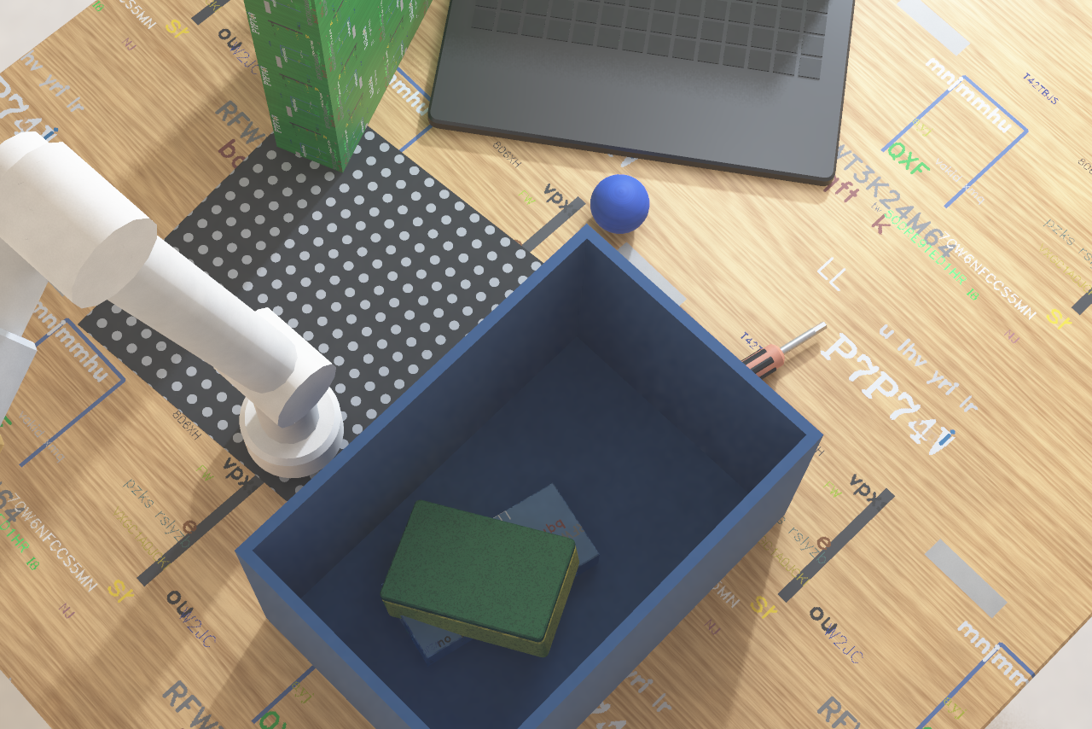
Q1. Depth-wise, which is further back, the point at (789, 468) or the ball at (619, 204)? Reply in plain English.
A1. I think the ball at (619, 204).

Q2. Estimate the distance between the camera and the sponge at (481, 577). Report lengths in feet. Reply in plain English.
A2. 4.1 feet, roughly.

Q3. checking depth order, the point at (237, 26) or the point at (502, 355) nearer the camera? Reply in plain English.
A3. Pretty sure it's the point at (502, 355).

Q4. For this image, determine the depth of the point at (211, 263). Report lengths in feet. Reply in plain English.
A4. The camera is 4.6 feet from the point at (211, 263).

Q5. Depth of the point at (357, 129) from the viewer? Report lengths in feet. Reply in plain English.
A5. Roughly 4.6 feet from the viewpoint.

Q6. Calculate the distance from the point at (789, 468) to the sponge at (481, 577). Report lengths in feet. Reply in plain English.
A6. I get 0.7 feet.

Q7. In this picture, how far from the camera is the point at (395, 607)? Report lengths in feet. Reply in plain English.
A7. Depth: 4.2 feet.

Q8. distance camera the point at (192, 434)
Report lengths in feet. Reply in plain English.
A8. 4.4 feet, roughly.

